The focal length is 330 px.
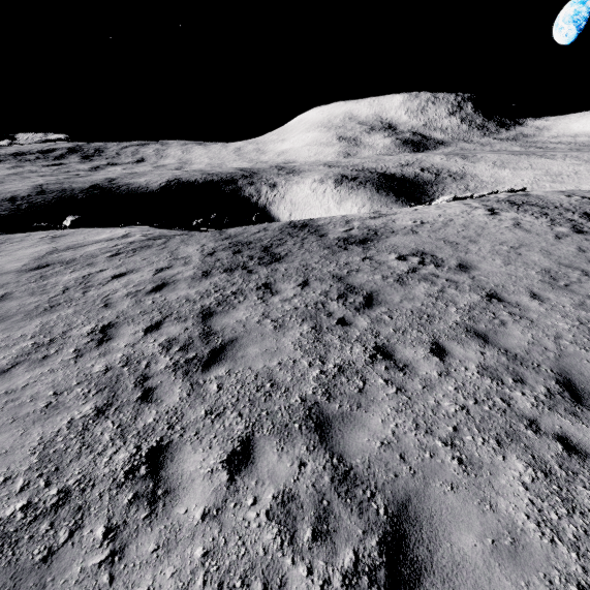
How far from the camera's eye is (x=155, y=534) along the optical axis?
10.4 ft

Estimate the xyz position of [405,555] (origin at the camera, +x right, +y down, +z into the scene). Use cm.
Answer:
(101, 240, 306)

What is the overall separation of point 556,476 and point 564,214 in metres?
19.2

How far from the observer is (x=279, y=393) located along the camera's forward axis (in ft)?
16.8

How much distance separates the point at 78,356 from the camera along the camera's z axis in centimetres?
608

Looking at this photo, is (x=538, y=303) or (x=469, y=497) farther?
(x=538, y=303)

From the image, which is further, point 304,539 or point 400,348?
point 400,348

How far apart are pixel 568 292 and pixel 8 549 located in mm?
11429

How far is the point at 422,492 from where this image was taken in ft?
12.0

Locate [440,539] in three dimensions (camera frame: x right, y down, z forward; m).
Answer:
(1.38, 2.34, 3.19)

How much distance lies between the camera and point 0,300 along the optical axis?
8445 mm

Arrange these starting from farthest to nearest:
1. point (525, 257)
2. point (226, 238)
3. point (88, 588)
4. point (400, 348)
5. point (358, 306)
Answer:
point (226, 238)
point (525, 257)
point (358, 306)
point (400, 348)
point (88, 588)

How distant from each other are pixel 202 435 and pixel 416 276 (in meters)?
7.68

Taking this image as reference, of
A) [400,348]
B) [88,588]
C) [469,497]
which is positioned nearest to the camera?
[88,588]

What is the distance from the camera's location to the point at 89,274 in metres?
10.3

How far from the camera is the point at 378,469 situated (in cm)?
391

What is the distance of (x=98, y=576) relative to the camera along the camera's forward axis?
2.86 meters

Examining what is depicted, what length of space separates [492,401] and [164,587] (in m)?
4.70

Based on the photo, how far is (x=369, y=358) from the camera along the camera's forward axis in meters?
6.03

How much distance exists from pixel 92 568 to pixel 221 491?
1277mm

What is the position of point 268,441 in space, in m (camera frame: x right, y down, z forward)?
(-0.35, 1.90, 4.25)

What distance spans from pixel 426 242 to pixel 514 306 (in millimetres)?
5862

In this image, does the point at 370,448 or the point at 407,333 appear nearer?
the point at 370,448
